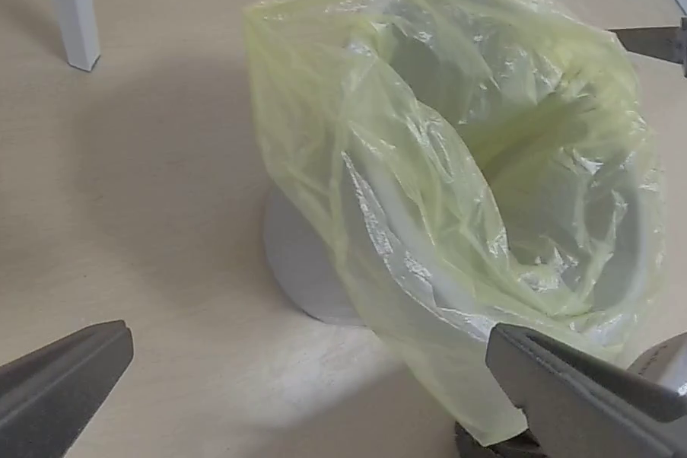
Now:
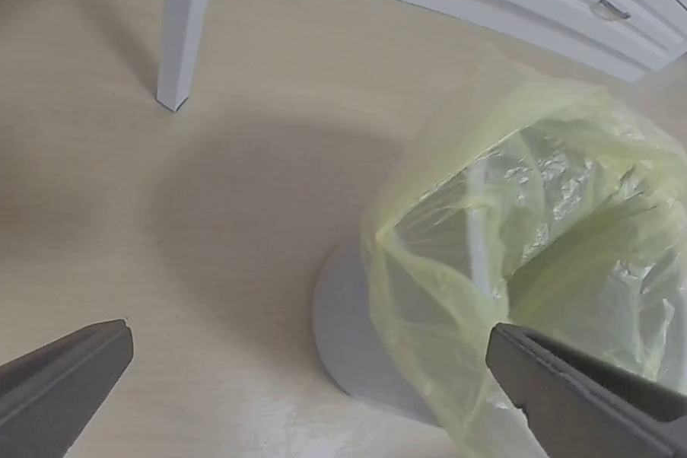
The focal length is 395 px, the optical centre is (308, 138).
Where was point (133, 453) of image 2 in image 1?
[125, 405]
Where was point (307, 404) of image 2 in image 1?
[280, 319]
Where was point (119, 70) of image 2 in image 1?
[29, 47]
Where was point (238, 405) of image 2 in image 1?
[213, 335]
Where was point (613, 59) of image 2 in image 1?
out of view
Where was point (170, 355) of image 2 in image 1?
[136, 301]
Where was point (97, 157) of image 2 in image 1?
[25, 133]
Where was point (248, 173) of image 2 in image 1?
[173, 112]
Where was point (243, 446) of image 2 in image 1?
[227, 373]
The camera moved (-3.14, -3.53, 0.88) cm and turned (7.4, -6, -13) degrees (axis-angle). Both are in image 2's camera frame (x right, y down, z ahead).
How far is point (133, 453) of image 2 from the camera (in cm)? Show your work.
Same point in image 1: (125, 405)
Lens distortion: too large to triangulate
Depth by eye ≈ 24.1 cm
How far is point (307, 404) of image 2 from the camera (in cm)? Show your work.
Same point in image 1: (280, 319)
Lens distortion: too large to triangulate
Depth by eye ≈ 30.7 cm
